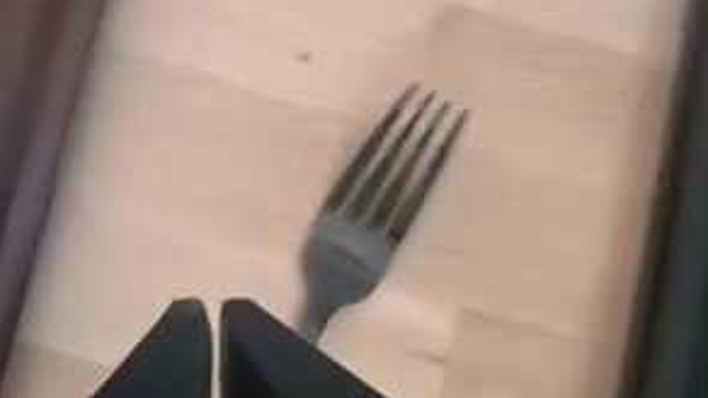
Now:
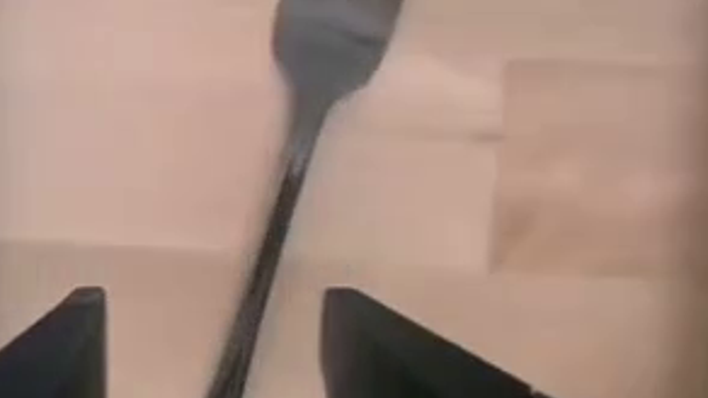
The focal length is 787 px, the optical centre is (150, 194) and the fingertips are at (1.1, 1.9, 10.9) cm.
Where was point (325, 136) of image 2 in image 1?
[328, 331]
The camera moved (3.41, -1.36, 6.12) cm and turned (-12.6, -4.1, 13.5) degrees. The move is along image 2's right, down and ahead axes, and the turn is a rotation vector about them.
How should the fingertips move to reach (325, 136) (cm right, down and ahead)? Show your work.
Same point in image 1: (328, 331)
Lens distortion: small
With the camera's turn undone = (328, 331) rotated by (12.6, 4.1, -13.5) degrees = (393, 107)
Shift in x = 393 - 325 = 68 px
Pixels from centre = 393 - 150 = 243 px
Depth = (focal length × move right - pixels from centre × move ahead) / shift = (787 × 3.41 - 243 × 6.12) / 68 = (2683.67 - 1487.16) / 68 = 1196.51 / 68 = 17.6 cm
Right of the camera = (x - centre x) × depth / focal length = (325 - 150) × 17.6 / 787 = 3.9 cm
Down from the camera = (y - centre y) × depth / focal length = (136 - 194) × 17.6 / 787 = -1.3 cm
Offset = (right, down, depth) - fingertips = (3.9, -1.3, 17.6) - (1.1, 1.9, 10.9) = (2.8, -3.2, 6.7) cm
Between the fingers? no
